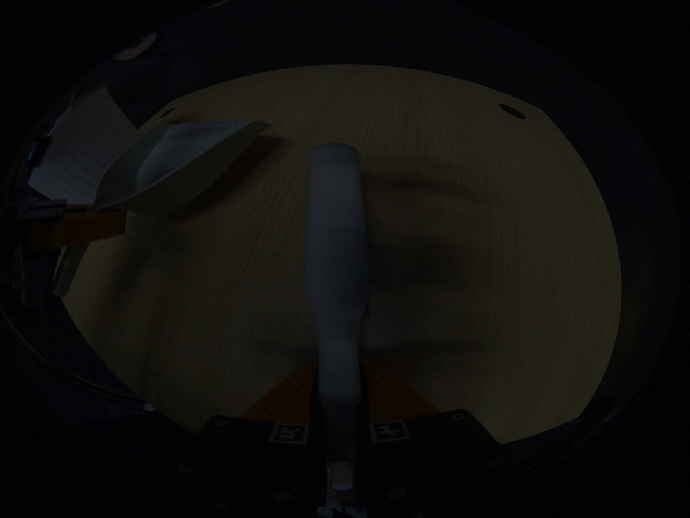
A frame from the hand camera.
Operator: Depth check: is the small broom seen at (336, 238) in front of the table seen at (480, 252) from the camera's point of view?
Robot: yes
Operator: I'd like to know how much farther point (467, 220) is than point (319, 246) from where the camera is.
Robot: 4.7 centimeters
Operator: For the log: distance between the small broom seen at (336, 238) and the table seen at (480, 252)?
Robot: 12.1 centimeters
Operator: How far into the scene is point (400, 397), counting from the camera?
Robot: 9.6 centimeters
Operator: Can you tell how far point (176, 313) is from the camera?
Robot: 16.2 centimeters
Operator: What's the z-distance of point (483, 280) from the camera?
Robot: 15.6 centimeters
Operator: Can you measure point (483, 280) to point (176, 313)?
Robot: 26.5 centimeters
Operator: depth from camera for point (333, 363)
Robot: 10.6 centimeters
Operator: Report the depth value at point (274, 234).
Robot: 17.8 centimeters
